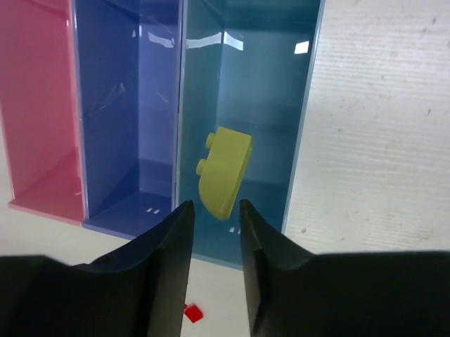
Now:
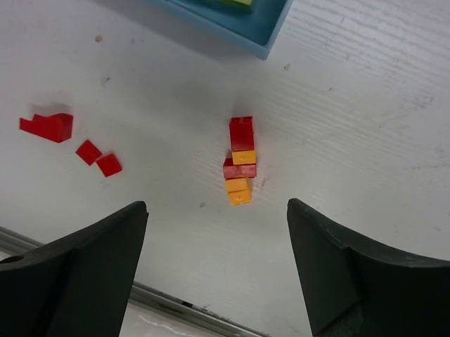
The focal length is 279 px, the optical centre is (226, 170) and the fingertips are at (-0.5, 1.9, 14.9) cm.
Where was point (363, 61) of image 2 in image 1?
[361, 216]
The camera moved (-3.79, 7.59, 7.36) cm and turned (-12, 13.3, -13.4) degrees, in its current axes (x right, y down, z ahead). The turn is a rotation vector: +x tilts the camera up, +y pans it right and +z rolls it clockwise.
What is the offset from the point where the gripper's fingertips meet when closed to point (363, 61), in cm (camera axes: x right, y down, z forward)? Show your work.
Match in image 1: (361, 216)
Lens distortion: small
Without the rotation = (361, 216) rotated by (12, -13.3, 13.4) degrees = (280, 176)
Shift in y = 176 - 61 = 115 px
Pixels from centre = 176 - 170 = 6 px
Depth = (focal length * move down - pixels from centre * move ahead) / shift = (279 * 7.59 - 6 * 7.36) / 115 = (2117.61 - 44.16) / 115 = 2073.45 / 115 = 18.0 cm
Right of the camera ~ 9.0 cm
Down from the camera ~ -7.2 cm
Offset = (right, down, depth) - fingertips = (9.0, -7.2, 18.0) - (-0.5, 1.9, 14.9) = (9.5, -9.1, 3.1) cm
Would the fingertips close on that exact spot? no
